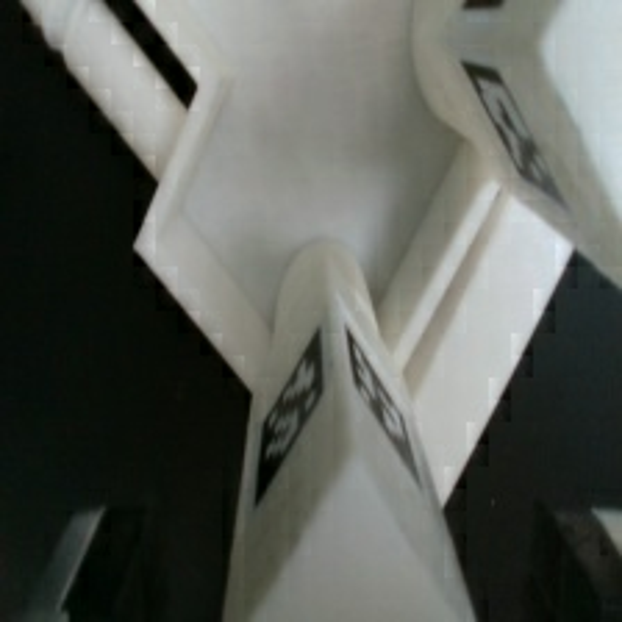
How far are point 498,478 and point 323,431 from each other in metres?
0.119

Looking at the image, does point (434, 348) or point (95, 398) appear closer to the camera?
point (434, 348)

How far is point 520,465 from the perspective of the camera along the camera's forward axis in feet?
0.553

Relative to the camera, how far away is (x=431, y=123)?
0.143 metres

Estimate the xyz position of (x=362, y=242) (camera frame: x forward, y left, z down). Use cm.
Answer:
(14.9, -1.6, -1.2)

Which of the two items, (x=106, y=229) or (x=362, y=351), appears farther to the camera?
(x=106, y=229)

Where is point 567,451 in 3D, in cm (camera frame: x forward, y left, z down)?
(16.8, -9.6, 3.1)

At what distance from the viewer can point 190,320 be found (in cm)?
15.3

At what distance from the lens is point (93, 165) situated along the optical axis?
14.2 centimetres

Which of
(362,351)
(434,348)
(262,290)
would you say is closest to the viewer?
(362,351)

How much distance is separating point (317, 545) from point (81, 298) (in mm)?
118

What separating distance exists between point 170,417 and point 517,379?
0.127 metres

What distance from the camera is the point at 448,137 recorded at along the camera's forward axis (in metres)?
0.144

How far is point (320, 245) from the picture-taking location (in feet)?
0.472

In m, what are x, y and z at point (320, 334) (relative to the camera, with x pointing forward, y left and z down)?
(0.098, -0.001, 0.004)

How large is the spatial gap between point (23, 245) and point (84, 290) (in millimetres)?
21

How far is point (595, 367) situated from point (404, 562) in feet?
0.428

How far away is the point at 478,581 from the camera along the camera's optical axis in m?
0.178

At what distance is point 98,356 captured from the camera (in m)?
0.154

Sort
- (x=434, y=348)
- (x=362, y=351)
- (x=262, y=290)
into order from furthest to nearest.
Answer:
(x=262, y=290) > (x=434, y=348) > (x=362, y=351)

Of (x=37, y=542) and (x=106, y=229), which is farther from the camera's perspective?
(x=37, y=542)

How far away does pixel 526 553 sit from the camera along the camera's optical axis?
17.6cm

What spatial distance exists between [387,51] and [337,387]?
8.1 cm
